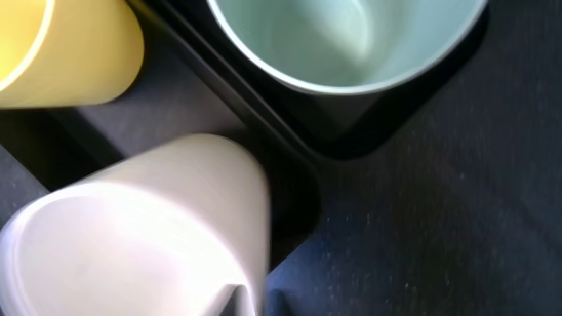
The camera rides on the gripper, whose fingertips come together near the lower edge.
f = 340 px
Q1. Should you shift left or right to be lined up with the pale green cup @ 340,41?
A1. right

Q2. What advance is still needed to bring the fingertips level with the pale green cup @ 340,41? In mm, please.
A2. 106

Q3. Tell me the up/down offset of the pale green cup @ 340,41 relative to the end effector's line of sight in the wrist image. In mm, please.
A3. 62 up

